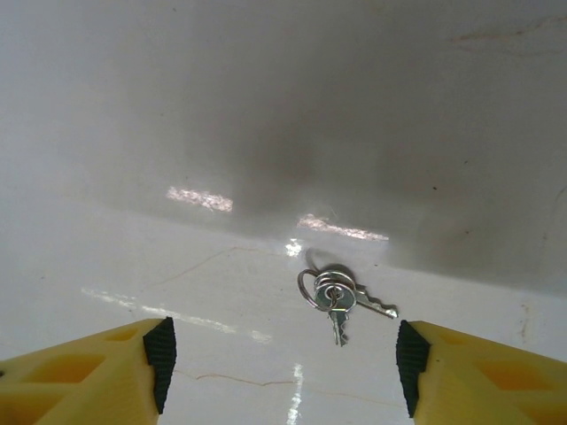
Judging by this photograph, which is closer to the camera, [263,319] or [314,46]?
[314,46]

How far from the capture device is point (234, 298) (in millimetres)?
133

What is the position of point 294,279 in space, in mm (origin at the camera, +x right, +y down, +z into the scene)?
(5, 24, 123)

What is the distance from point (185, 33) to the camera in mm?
97

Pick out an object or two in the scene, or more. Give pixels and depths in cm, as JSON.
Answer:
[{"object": "key", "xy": [337, 297], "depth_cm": 12.2}, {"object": "white table", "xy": [177, 133], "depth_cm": 11.0}]

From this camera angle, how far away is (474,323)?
115 millimetres

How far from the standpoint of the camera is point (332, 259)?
0.383ft

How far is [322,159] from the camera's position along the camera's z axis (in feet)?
0.34

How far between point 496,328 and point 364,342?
0.04 meters

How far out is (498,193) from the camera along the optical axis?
9.6cm

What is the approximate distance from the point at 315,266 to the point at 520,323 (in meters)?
0.07

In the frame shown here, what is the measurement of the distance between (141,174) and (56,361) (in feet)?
0.22

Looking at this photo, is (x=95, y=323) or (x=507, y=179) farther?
(x=95, y=323)

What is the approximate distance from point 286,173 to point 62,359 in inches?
2.87

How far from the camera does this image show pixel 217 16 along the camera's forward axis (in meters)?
0.09

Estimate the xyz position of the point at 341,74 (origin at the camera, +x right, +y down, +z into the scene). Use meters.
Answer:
(0.016, -0.037, 0.093)

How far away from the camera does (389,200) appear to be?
0.341ft

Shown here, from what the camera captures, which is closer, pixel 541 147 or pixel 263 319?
pixel 541 147
